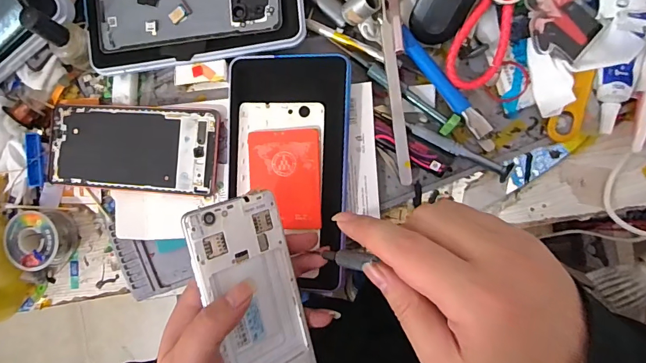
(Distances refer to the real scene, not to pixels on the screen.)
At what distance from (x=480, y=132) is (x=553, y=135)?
55 mm

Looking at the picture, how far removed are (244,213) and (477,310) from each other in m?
0.150

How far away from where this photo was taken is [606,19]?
318mm

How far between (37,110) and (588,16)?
46.5 cm

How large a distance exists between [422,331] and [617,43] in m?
0.260

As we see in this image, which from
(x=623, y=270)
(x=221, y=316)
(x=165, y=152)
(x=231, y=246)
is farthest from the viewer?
(x=623, y=270)

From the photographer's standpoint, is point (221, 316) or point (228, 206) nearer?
point (221, 316)

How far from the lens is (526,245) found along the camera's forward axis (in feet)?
0.675

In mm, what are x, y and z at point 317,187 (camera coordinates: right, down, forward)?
(-6, 5, 320)

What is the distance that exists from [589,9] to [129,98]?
1.210ft

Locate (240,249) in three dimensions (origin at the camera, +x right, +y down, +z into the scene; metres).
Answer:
(-0.057, 0.046, 0.261)

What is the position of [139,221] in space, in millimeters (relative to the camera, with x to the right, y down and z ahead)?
(-168, 37, 341)

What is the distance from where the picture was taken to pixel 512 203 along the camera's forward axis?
13.56 inches

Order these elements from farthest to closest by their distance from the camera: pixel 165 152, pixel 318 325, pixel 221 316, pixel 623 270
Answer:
1. pixel 623 270
2. pixel 165 152
3. pixel 318 325
4. pixel 221 316

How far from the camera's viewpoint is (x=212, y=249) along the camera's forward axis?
9.80 inches

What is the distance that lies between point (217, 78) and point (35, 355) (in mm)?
1271

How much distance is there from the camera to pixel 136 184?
33.4 centimetres

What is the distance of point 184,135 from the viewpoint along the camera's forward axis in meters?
0.331

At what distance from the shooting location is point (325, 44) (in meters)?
0.345

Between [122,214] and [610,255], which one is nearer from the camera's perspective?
[122,214]

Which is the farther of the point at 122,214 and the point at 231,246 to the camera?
the point at 122,214

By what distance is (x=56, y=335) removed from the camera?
1.106 m

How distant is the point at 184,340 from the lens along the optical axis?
228mm
